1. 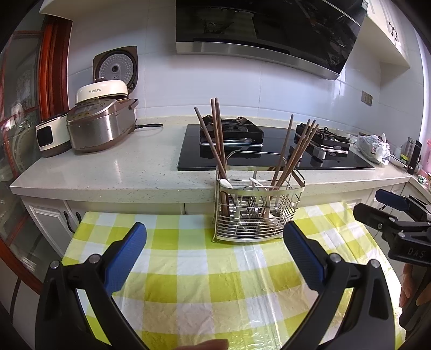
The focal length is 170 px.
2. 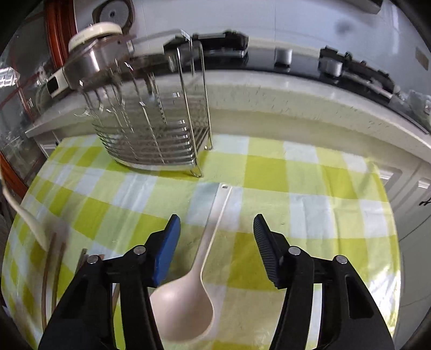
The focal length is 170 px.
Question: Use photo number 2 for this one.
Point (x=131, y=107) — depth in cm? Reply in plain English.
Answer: Point (x=131, y=107) is at a depth of 14.7 centimetres.

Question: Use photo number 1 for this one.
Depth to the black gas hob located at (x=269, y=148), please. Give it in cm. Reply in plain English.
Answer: From the lens, the black gas hob located at (x=269, y=148) is about 53.7 centimetres away.

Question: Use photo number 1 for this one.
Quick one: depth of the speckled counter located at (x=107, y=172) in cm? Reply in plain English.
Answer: The scene depth at the speckled counter located at (x=107, y=172) is 37.7 centimetres.

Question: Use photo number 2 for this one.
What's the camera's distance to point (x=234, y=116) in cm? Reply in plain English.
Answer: The depth of point (x=234, y=116) is 22.7 centimetres.

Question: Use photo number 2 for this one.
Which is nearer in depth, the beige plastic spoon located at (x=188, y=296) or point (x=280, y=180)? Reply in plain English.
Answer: Between the beige plastic spoon located at (x=188, y=296) and point (x=280, y=180), the lens is nearest to the beige plastic spoon located at (x=188, y=296).

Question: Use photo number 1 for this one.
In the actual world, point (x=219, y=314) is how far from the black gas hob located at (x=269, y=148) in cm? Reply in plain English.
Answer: The distance separating point (x=219, y=314) and the black gas hob located at (x=269, y=148) is roughly 49.5 centimetres.

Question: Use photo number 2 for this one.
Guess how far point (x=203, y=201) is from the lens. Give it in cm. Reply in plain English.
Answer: Point (x=203, y=201) appears at a camera distance of 19.1 centimetres.

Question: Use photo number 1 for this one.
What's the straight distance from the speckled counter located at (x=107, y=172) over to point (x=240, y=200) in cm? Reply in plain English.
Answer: The direct distance between the speckled counter located at (x=107, y=172) and point (x=240, y=200) works out to 34.9 centimetres.

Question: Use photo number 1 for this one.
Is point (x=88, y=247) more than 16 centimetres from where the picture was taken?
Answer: Yes.

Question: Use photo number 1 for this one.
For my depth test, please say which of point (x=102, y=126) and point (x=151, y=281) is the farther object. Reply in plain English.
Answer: Between point (x=151, y=281) and point (x=102, y=126), the one that lies farther from the camera is point (x=102, y=126).

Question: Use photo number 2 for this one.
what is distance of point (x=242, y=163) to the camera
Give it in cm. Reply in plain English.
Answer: The scene depth at point (x=242, y=163) is 22.5 centimetres.

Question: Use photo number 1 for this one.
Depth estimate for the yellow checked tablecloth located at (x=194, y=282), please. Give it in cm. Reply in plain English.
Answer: The distance from the camera to the yellow checked tablecloth located at (x=194, y=282) is 24.8 centimetres.

